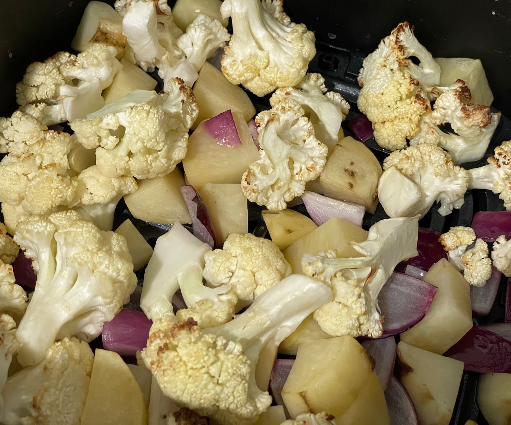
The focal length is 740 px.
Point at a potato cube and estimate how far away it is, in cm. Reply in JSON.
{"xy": [443, 312], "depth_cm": 27.8}
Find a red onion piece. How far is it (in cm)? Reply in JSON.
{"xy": [404, 302], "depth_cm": 28.1}
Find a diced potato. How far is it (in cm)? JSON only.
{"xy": [335, 382], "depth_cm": 25.5}
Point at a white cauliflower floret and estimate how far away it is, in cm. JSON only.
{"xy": [229, 352], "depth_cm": 24.9}
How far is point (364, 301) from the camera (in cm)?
26.7
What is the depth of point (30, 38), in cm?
29.4
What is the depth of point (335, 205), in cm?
29.6
